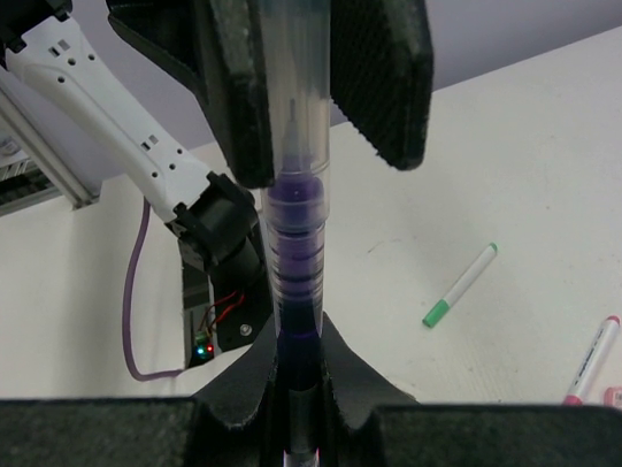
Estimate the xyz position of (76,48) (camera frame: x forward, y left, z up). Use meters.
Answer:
(0.396, 0.204, 0.160)

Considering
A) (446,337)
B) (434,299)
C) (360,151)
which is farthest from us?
(360,151)

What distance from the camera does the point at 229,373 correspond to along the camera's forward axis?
94 millimetres

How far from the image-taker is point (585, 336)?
0.419 meters

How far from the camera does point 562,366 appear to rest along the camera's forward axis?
1.333ft

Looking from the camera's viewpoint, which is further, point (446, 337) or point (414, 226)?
point (414, 226)

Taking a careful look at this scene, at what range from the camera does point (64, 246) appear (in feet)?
2.267

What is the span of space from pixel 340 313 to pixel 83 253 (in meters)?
0.415

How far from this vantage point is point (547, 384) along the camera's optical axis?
39.9 centimetres

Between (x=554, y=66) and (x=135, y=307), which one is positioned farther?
(x=554, y=66)

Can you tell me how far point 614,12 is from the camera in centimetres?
73.8

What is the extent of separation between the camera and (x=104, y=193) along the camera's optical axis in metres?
0.746

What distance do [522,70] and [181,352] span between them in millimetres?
635

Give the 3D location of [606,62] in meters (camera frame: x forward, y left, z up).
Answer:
(0.661, -0.424, 0.245)

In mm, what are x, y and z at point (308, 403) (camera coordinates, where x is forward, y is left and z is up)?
(104, 1, -40)

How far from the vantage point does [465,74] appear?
2.492 ft

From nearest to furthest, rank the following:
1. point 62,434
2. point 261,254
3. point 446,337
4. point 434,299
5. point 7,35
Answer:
point 62,434 < point 7,35 < point 446,337 < point 434,299 < point 261,254

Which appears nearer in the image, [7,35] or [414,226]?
[7,35]

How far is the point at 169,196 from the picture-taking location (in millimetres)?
430

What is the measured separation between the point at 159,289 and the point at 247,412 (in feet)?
1.798

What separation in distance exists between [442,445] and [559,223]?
54.5 centimetres

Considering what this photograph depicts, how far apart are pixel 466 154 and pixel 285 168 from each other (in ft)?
1.915

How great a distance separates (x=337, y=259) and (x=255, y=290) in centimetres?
10.5
